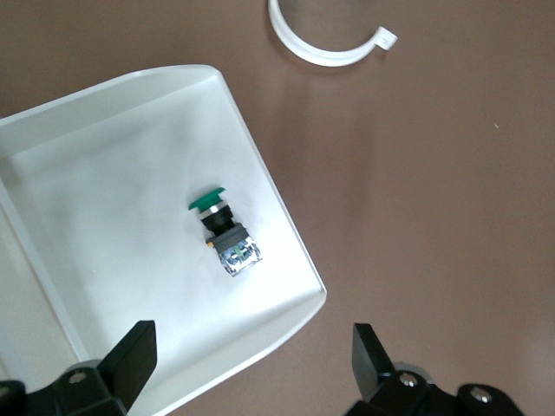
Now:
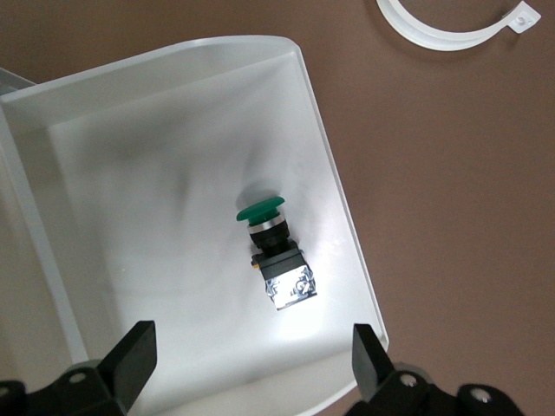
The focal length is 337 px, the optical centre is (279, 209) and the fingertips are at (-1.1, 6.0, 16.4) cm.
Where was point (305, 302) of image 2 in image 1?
[254, 267]
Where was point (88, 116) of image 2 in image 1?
[48, 143]
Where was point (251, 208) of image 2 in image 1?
[199, 199]
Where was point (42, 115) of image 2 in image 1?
[5, 146]
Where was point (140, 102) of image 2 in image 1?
[94, 127]
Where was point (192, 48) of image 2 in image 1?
[133, 79]
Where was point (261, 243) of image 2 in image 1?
[211, 224]
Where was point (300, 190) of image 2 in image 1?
[236, 181]
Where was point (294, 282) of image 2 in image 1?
[242, 252]
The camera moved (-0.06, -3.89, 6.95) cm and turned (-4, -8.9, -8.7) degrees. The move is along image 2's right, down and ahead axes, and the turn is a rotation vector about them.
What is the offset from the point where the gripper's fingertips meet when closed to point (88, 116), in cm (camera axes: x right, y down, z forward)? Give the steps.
Same point in image 1: (48, 143)
Lens distortion: small
With the camera's turn undone = (48, 143) rotated by (4, 8.9, 8.7) degrees = (128, 97)
Parallax in x = 128 - 88 = 40 px
Pixels from centre = 128 - 279 = -151 px
Depth = (focal length × move right - pixels from centre × move ahead) / parallax = (337 × (-0.06) - (-151) × 6.95) / 40 = (-20.22 - (-1049.45)) / 40 = 1029.23 / 40 = 25.7 cm
Right of the camera ≈ -14.7 cm
Down from the camera ≈ -7.2 cm
From the fingertips = (right, down, depth) - fingertips = (-14.7, -7.2, 25.7) - (-1.1, 6.0, 16.4) = (-13.6, -13.2, 9.3) cm
Would the fingertips close on that exact spot? no
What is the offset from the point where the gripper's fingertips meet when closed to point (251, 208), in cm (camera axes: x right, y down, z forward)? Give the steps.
Same point in image 1: (199, 199)
Lens distortion: small
With the camera's turn undone = (199, 199) rotated by (4, 8.9, 8.7) degrees = (256, 168)
Parallax in y = 168 - 208 = -40 px
Pixels from centre = 168 - 209 = -41 px
Depth = (focal length × move down - pixels from centre × move ahead) / parallax = (337 × (-3.89) - (-41) × 6.95) / (-40) = (-1310.93 - (-284.95)) / (-40) = -1025.98 / (-40) = 25.6 cm
Right of the camera = (x - centre x) × depth / focal length = (251 - 279) × 25.6 / 337 = -2.1 cm
Down from the camera = (y - centre y) × depth / focal length = (208 - 209) × 25.6 / 337 = -0.1 cm
From the fingertips = (right, down, depth) - fingertips = (-2.1, -0.1, 25.6) - (-1.1, 6.0, 16.4) = (-1.0, -6.1, 9.2) cm
Would the fingertips close on that exact spot? no
